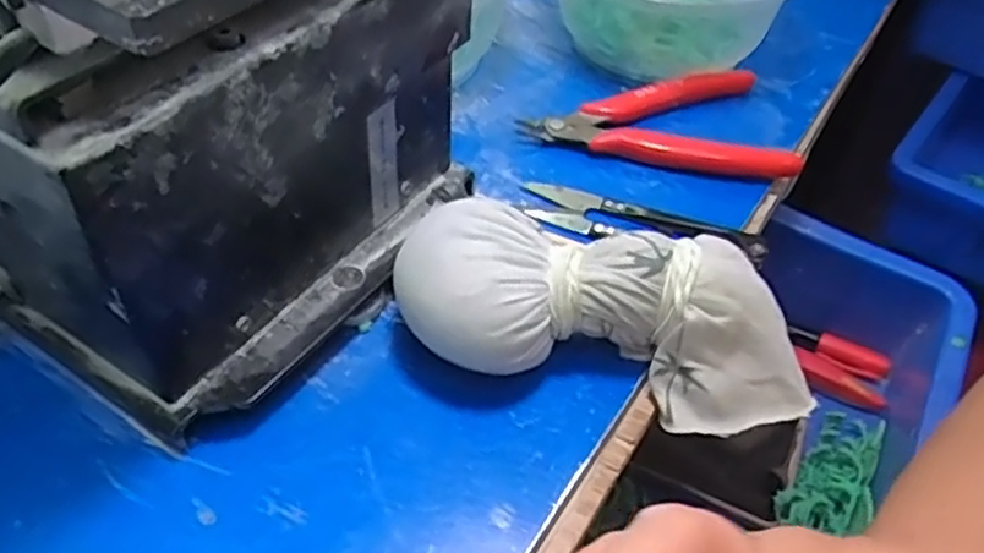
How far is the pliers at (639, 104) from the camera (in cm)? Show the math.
Edges: (517, 120), (803, 163)
Real span across the view ≈ 13.8 cm
Span in the image = √((803 − 517)² + (163 − 120)²) = 289 px
Focal length ≈ 800 px
Depth = focal length × real span ÷ span in the image = 800 × 13.8 ÷ 289 = 38.2 cm
